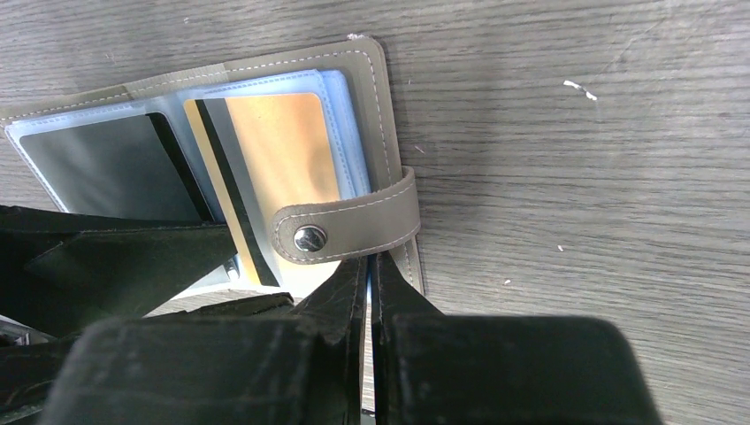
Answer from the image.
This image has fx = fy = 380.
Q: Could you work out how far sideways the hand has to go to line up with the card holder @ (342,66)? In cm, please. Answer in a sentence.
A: The off-center distance of the card holder @ (342,66) from the gripper centerline is 0.8 centimetres to the left.
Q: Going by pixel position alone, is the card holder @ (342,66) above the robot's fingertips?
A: Yep.
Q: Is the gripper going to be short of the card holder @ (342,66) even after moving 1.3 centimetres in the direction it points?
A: yep
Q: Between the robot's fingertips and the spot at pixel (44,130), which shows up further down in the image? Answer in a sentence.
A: In the image, the robot's fingertips appear further down.
